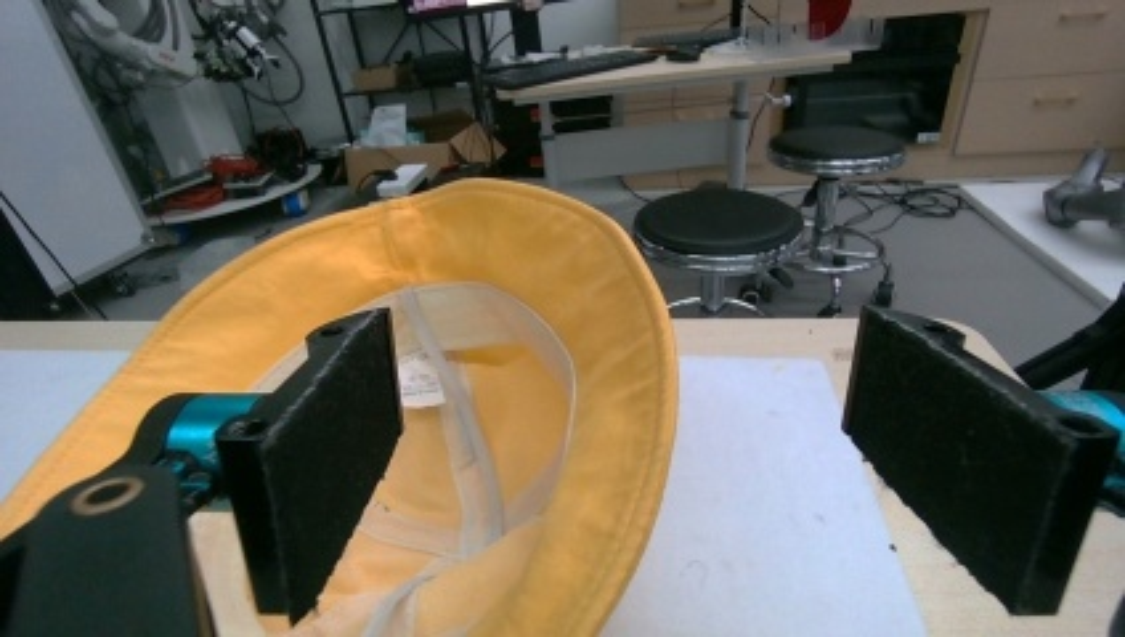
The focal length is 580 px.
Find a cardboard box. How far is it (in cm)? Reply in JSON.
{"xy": [457, 139], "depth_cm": 253.1}
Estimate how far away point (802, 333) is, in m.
0.384
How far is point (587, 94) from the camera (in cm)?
133.4
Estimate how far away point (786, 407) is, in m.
0.294
